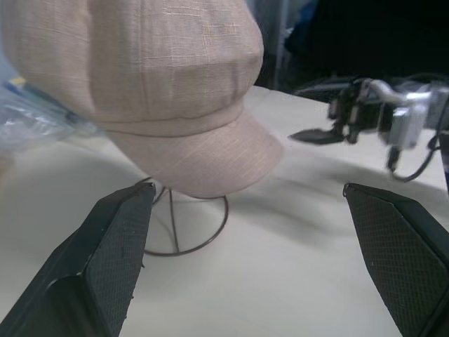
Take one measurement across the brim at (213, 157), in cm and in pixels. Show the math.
Actual size ≈ 14.4 cm
Edge pixels: (140, 168), (281, 147)
Size in the image = √((281 - 140)² + (168 - 147)²) = 143 px
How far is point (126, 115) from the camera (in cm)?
19.7
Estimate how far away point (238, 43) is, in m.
0.193
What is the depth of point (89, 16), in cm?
17.2
